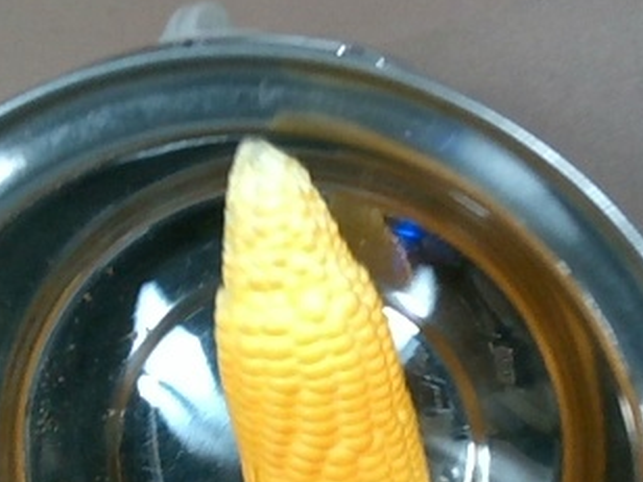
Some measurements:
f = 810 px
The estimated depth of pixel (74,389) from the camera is 276 mm.
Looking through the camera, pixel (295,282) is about 192 mm away.
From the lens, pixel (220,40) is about 192 mm away.
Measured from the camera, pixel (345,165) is 208 mm away.
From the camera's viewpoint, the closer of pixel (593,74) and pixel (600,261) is pixel (600,261).
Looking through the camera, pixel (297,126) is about 196 mm away.
